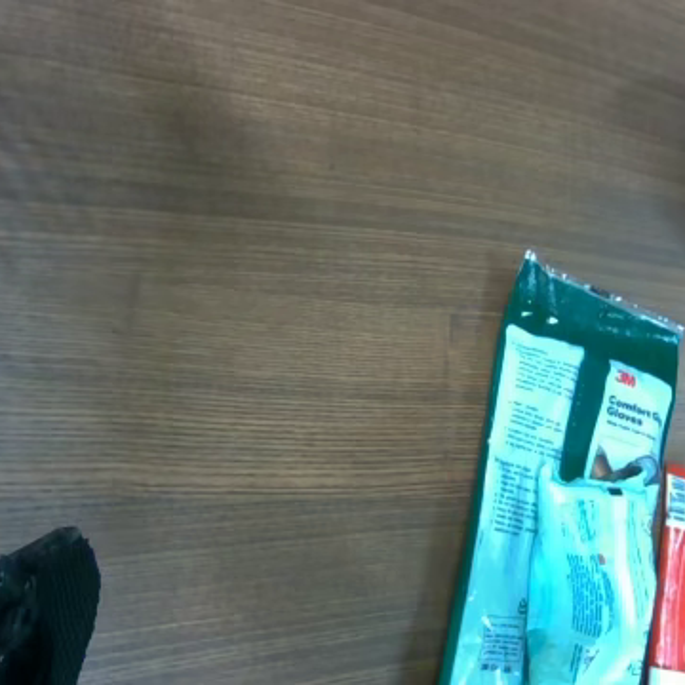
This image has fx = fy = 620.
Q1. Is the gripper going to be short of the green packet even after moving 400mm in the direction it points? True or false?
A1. False

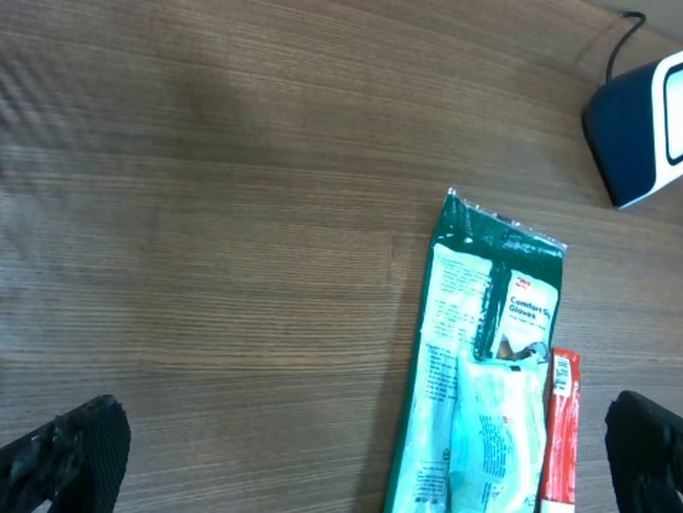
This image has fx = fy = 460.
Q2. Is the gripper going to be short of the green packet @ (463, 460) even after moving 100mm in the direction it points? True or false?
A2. True

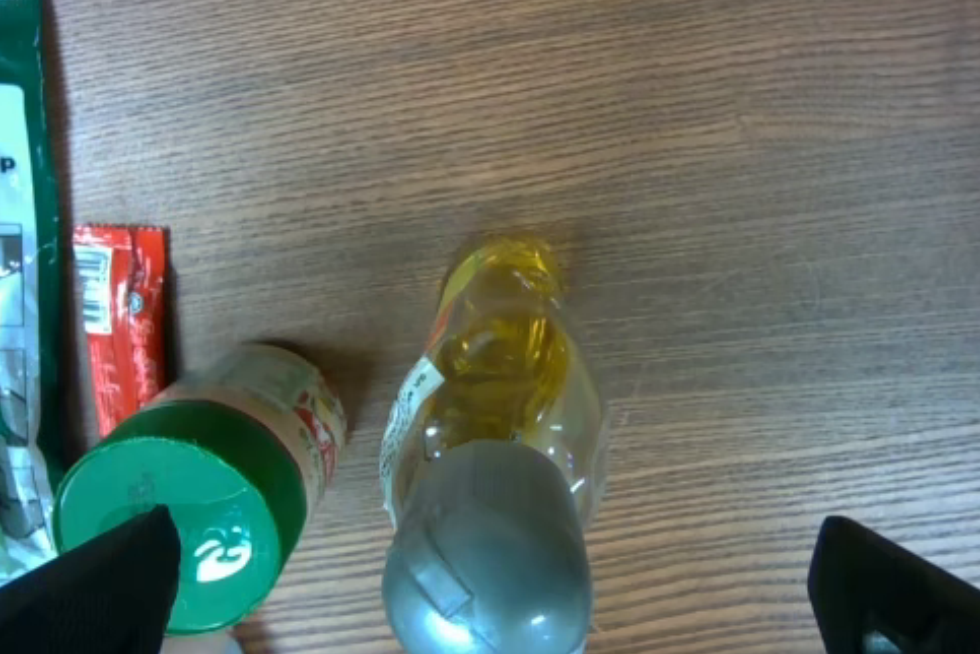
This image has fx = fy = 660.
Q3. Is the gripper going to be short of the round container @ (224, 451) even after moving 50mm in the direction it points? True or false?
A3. True

